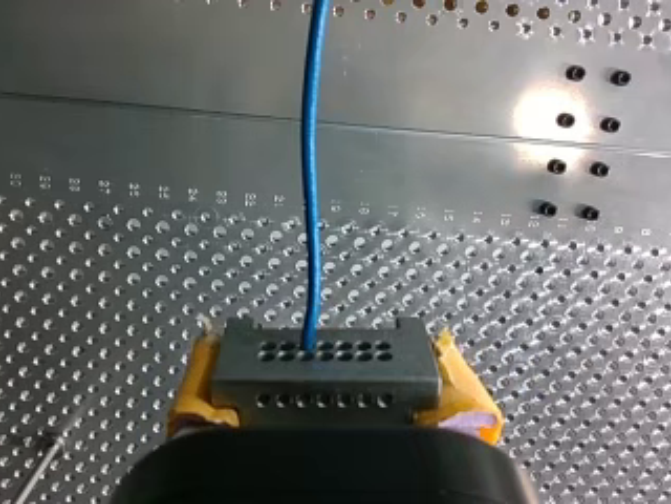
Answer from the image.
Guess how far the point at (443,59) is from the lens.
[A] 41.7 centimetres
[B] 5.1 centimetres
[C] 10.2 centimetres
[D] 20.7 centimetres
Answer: [A]
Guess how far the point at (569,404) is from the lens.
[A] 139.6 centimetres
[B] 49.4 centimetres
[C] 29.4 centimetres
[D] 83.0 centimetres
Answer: [B]
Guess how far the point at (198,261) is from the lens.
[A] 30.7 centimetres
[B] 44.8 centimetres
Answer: [B]
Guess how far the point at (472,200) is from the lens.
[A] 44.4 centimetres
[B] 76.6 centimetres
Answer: [A]
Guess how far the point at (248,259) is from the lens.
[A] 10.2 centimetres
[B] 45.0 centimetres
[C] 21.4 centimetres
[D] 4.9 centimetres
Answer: [B]
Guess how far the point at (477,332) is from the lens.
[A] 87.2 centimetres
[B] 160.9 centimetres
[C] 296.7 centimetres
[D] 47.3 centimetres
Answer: [D]
